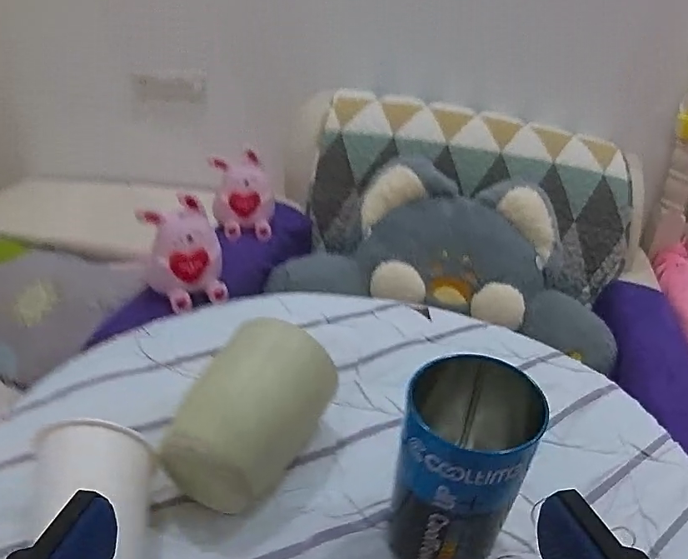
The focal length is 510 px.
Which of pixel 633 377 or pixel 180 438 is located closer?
pixel 180 438

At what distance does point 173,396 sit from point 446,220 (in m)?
0.655

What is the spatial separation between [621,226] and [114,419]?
967 mm

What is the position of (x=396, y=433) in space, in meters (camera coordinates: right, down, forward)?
(0.037, 0.105, 0.340)

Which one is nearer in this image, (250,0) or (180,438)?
(180,438)

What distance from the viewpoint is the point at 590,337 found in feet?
2.550

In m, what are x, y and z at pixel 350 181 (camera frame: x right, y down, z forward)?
(0.013, -0.202, 1.043)

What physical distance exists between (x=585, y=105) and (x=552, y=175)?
22.6 centimetres

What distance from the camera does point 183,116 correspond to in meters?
1.317

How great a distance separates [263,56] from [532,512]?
3.874 feet

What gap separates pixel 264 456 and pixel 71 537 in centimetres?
18.9

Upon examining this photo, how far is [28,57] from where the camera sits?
1342mm

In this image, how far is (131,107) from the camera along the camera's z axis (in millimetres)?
1345

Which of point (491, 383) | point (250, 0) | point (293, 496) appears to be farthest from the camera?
point (250, 0)

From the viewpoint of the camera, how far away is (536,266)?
88.1cm

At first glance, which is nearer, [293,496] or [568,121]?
[293,496]

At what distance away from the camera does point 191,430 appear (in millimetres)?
252

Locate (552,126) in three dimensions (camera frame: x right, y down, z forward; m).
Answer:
(0.469, -0.357, 1.063)

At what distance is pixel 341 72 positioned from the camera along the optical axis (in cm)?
115.0

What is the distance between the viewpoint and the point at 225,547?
0.813 feet

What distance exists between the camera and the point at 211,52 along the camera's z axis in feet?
3.964

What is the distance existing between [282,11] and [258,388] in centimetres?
110.1

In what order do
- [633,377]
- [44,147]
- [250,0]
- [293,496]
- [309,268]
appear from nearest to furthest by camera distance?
[293,496] < [633,377] < [309,268] < [250,0] < [44,147]
